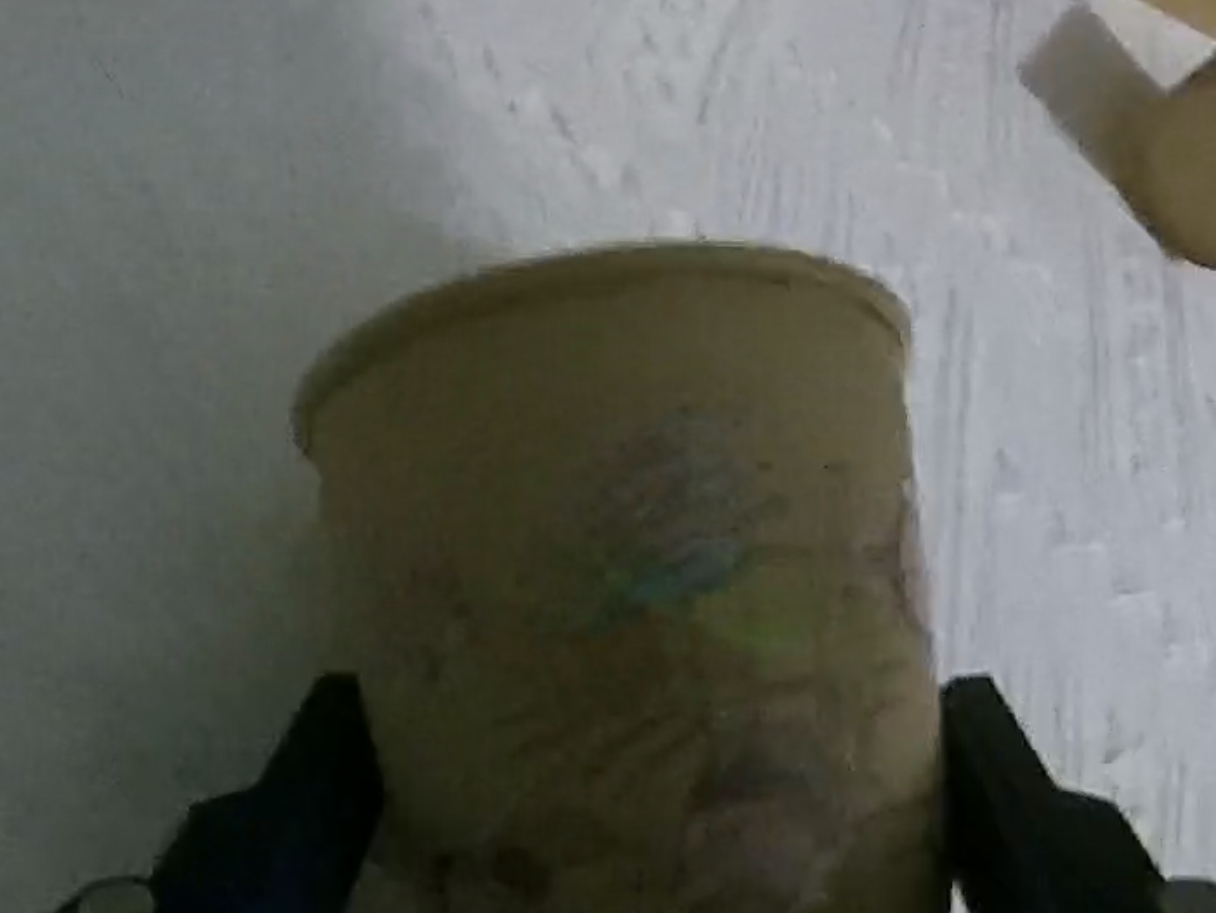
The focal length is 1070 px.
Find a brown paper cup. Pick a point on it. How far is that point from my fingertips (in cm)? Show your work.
Where the fingertips would meet: pixel (648, 698), depth ≈ 13.1 cm
Brown paper cup: pixel (618, 493), depth ≈ 8.7 cm
Ahead = object depth - fingertip depth = 8.7 - 13.1 = -4.4 cm
Right of the fingertips ≈ -0.2 cm
Down from the fingertips ≈ -2.9 cm
Distance = √(ahead² + right² + down²) = √((-4.4)² + (-0.2)² + (-2.9)²) = 5.3 cm
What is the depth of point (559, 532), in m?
0.087
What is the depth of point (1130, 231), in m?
0.274
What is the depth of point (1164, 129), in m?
0.261
